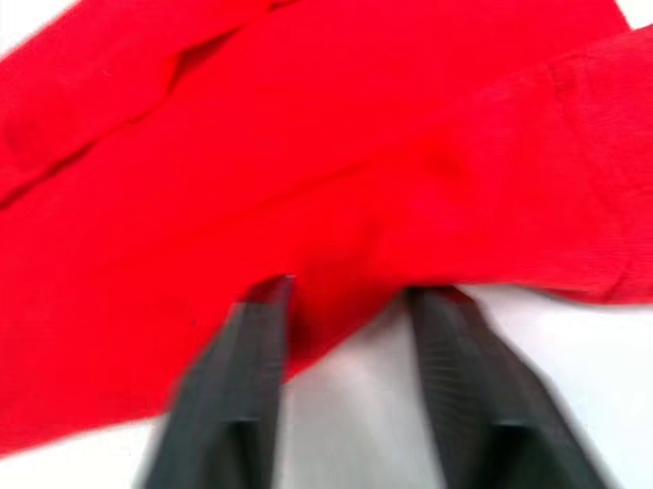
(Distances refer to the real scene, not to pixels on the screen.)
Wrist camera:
Q: I want to know how far point <609, 333> is from point <279, 394>.
A: A straight line from point <609, 333> to point <279, 394> would be 7.4 cm long.
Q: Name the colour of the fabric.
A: The fabric is bright red.
Q: If you measured straight from the spot located at <337, 326> to point <290, 48> with a ruler, what would you get?
A: The distance from the spot located at <337, 326> to point <290, 48> is 8.5 cm.
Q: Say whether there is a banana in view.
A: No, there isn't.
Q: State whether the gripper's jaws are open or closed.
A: The gripper is open, with a gap between its two fingers.
